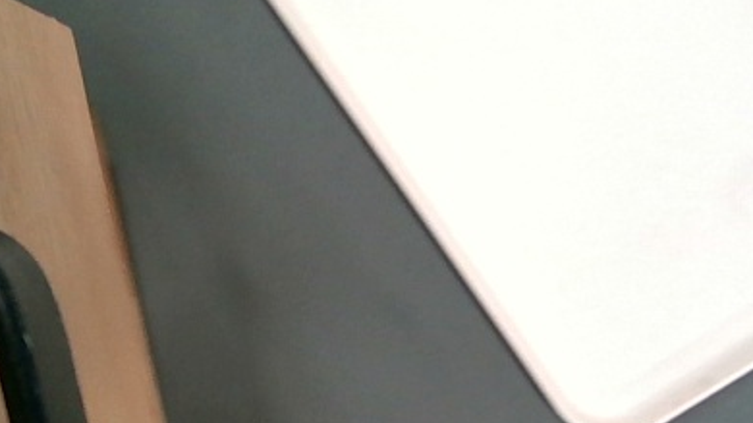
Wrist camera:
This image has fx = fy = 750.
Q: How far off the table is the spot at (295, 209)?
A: It's 0.0 cm up.
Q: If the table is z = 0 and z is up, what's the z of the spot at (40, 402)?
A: It's 27.6 cm up.
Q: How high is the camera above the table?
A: The camera is at 38.2 cm.
